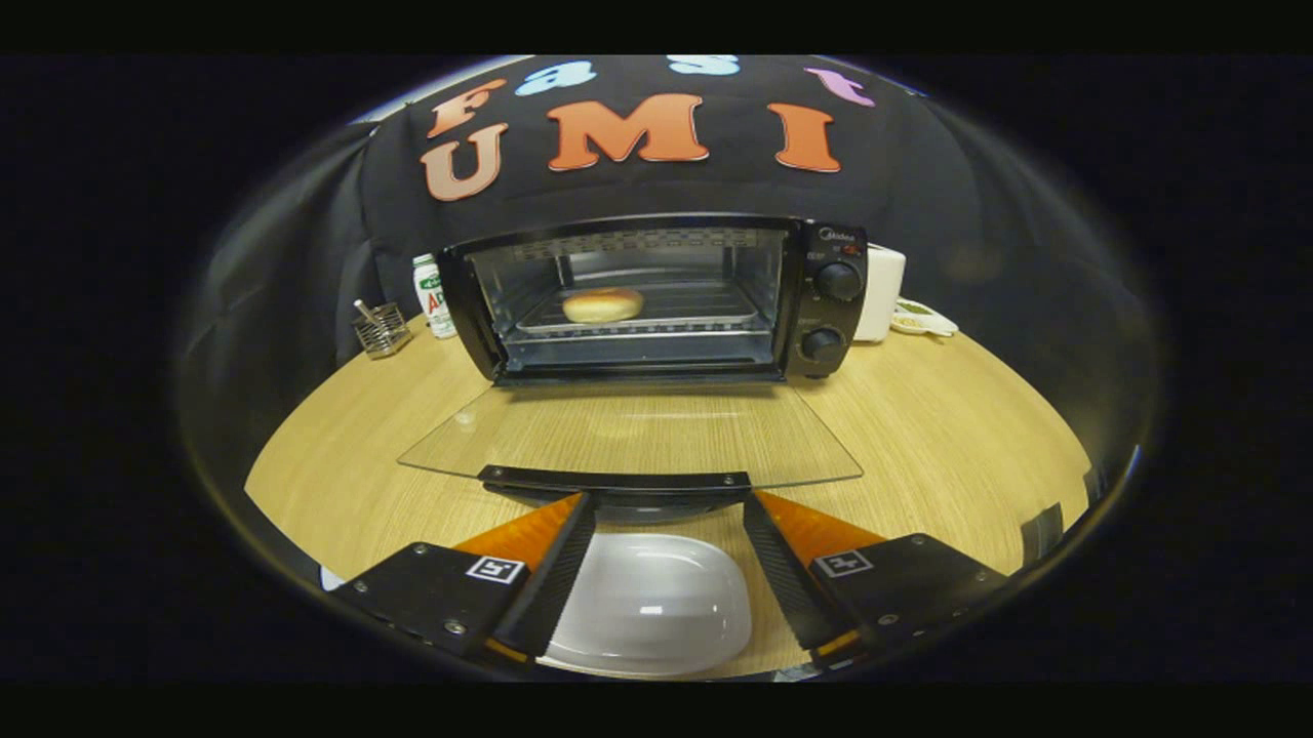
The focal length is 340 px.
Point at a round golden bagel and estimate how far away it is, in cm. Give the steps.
Location: (612, 303)
Edges: (563, 308), (643, 303)
Span in the image = √((643 − 563)² + (308 − 303)²) = 80 px
True span ≈ 7.8 cm
Distance = focal length × true span / span in the image = 340 × 7.8 / 80 = 33.1 cm
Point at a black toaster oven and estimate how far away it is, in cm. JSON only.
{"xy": [750, 280], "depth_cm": 33.5}
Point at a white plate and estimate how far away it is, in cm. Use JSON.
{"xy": [659, 616], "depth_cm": 12.9}
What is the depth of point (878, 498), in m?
0.184
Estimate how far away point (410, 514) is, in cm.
19.0
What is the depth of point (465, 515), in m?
0.196
